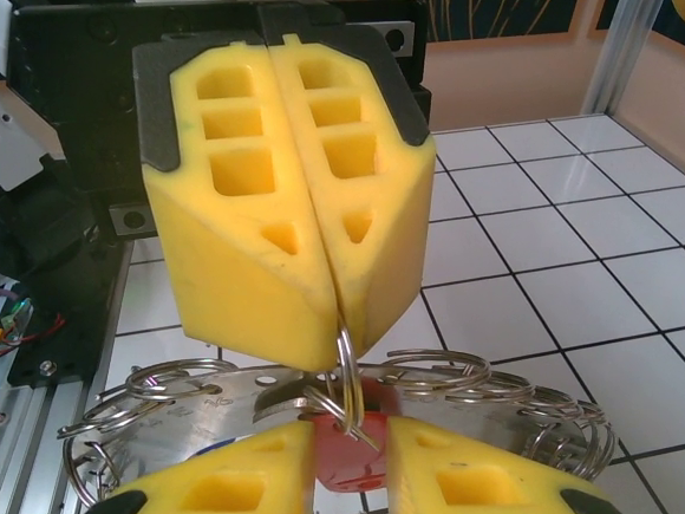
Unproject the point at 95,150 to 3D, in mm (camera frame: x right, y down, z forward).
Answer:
(-63, -27, 119)

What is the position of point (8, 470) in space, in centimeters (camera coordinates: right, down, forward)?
(-25.2, 16.1, 34.3)

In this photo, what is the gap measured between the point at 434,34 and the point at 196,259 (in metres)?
0.70

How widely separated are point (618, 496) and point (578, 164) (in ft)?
1.48

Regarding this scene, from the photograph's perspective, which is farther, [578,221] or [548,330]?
[578,221]

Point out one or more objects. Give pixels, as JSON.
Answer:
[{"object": "thin silvery keyring", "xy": [344, 359]}, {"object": "key", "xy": [363, 454]}, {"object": "flat silvery metal plate", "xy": [194, 415]}]

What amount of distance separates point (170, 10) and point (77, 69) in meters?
0.03

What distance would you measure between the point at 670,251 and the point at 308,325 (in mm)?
568

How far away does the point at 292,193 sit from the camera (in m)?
0.07

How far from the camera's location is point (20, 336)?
0.43m

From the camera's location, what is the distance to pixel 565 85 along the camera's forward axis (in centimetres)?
76.4

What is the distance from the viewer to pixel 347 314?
0.220 feet

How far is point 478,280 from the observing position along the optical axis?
479 millimetres

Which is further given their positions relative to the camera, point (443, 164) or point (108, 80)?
point (443, 164)

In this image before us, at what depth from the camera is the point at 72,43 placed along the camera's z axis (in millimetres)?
104

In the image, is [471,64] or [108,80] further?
[471,64]

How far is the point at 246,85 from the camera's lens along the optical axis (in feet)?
0.30

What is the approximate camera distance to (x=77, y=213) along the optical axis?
1.291 feet
